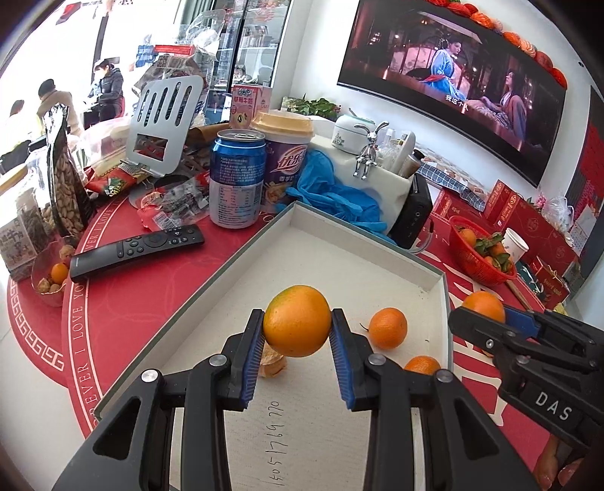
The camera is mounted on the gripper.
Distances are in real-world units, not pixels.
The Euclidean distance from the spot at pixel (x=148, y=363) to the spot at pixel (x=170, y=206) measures 0.20 m.
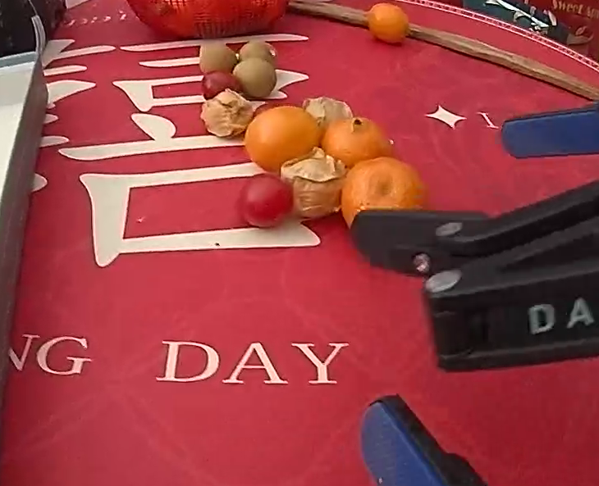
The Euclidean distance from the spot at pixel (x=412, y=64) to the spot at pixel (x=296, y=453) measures 0.31 m.
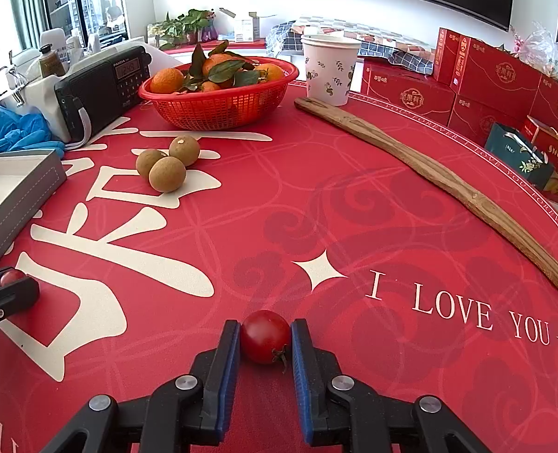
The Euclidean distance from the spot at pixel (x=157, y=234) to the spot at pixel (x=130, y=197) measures 0.05 m.
